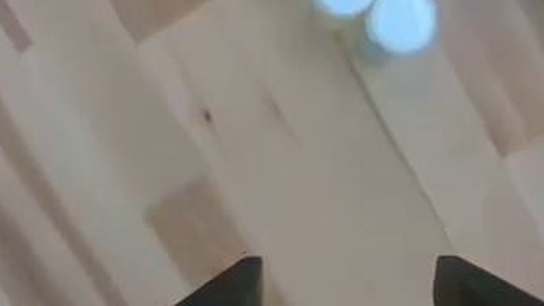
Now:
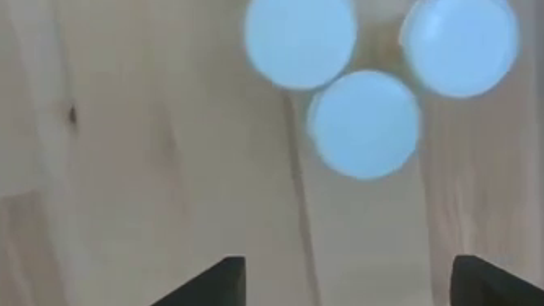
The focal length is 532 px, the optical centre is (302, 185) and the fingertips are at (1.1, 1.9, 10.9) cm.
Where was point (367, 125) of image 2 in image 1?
[403, 17]
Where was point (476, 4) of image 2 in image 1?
out of view
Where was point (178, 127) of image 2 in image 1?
[277, 95]
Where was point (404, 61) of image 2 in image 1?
out of view
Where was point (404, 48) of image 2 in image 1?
out of view
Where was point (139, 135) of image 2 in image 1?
[254, 111]
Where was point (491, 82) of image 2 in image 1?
out of view
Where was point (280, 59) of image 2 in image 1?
out of view
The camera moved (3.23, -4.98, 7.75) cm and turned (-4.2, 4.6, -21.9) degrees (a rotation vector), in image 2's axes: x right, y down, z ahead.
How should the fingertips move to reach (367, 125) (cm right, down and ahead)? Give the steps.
Same point in image 1: (403, 17)
Lens distortion: small
With the camera's turn undone = (403, 17) rotated by (4.2, -4.6, 21.9) degrees = (425, 20)
Shift in y = 20 - 125 = -105 px
Pixels from centre = 20 - 185 = -165 px
Depth = (focal length * move down - pixels from centre * move ahead) / shift = (532 * (-4.98) - (-165) * 7.75) / (-105) = (-2649.36 - (-1278.75)) / (-105) = -1370.61 / (-105) = 13.1 cm
Right of the camera = (x - centre x) * depth / focal length = (367 - 302) * 13.1 / 532 = 1.6 cm
Down from the camera = (y - centre y) * depth / focal length = (125 - 185) * 13.1 / 532 = -1.5 cm
From the fingertips = (right, down, depth) - fingertips = (1.6, -1.5, 13.1) - (1.1, 1.9, 10.9) = (0.5, -3.4, 2.2) cm
Between the fingers? no
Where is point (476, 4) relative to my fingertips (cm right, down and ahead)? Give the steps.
Same point in image 1: out of view, so can't triangulate
Depth ~ 12.4 cm
Right of the camera = (x - centre x) * depth / focal length = (476 - 302) * 12.4 / 532 = 4.1 cm
Down from the camera = (y - centre y) * depth / focal length = (4 - 185) * 12.4 / 532 = -4.2 cm
From the fingertips = (right, down, depth) - fingertips = (4.1, -4.2, 12.4) - (1.1, 1.9, 10.9) = (3.0, -6.1, 1.5) cm
Between the fingers? no
